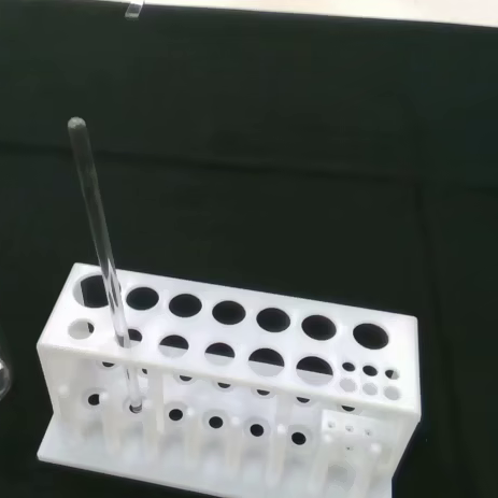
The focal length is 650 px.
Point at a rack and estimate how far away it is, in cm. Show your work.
Location: (278, 411)
Edges: (41, 362), (419, 422)
Apparent size = sqrt((419 - 41)^2 + (422 - 362)^2) = 383 px
True size ≈ 22.7 cm
Depth = focal length * true size / apparent size = 650 * 22.7 / 383 = 38.5 cm
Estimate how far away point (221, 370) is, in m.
0.385
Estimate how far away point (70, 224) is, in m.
0.602
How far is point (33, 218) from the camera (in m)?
0.606
